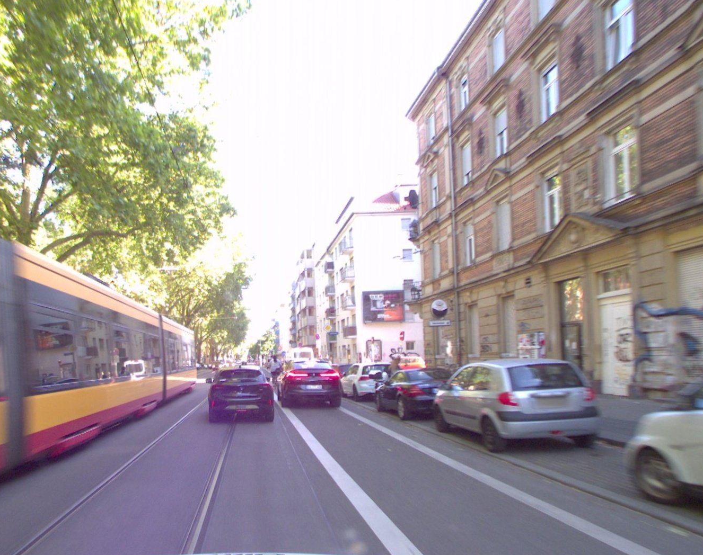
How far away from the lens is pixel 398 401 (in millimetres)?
13598

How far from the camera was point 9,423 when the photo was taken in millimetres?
5325

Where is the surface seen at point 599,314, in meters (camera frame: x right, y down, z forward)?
(7.03, 1.26, 17.25)

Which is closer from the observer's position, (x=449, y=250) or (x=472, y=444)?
(x=472, y=444)

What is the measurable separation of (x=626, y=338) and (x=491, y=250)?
8088 mm

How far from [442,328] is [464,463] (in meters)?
21.3

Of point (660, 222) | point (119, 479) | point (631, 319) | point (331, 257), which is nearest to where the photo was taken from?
point (119, 479)

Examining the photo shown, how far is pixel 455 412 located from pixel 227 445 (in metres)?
4.46

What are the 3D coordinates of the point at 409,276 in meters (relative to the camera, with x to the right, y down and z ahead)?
(4.65, 0.20, 48.69)

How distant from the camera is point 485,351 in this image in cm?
2389

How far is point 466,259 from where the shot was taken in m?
26.2

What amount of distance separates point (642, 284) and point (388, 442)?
9.22 meters

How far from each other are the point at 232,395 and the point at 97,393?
12.5ft

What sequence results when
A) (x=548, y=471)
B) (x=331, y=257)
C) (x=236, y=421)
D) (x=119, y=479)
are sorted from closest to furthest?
(x=119, y=479) → (x=548, y=471) → (x=236, y=421) → (x=331, y=257)

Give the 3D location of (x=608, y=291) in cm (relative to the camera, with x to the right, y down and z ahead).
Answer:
(720, 59, 1721)

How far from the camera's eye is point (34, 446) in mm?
6185

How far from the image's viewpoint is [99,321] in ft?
31.2

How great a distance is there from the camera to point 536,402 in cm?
865

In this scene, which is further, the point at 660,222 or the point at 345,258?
the point at 345,258

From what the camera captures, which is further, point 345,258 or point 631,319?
point 345,258

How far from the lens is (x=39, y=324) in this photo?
6.72m

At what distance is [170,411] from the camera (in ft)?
49.7

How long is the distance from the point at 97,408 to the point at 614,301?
14534 millimetres
